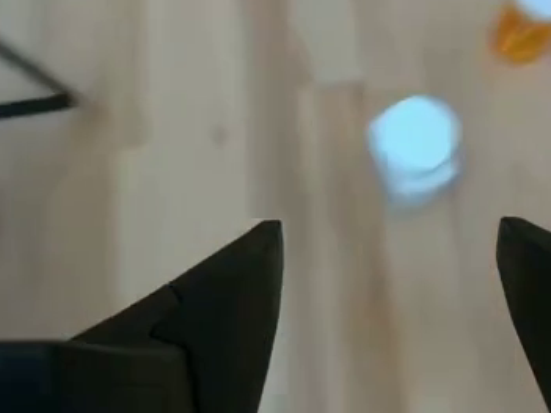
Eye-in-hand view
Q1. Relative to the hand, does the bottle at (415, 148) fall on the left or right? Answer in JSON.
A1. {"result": "right"}

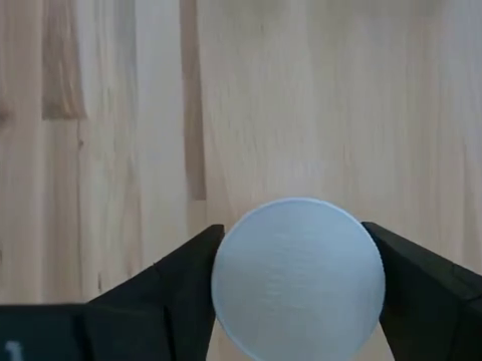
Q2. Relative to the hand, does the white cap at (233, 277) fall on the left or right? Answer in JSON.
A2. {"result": "left"}

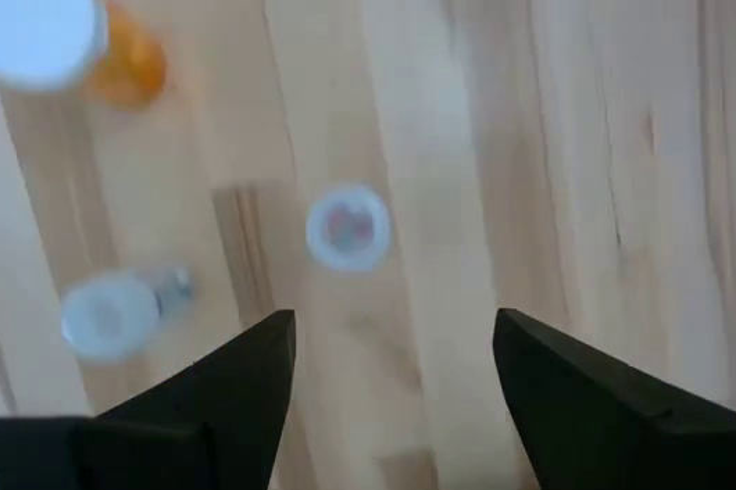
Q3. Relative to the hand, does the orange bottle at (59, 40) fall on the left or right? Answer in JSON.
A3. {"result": "left"}

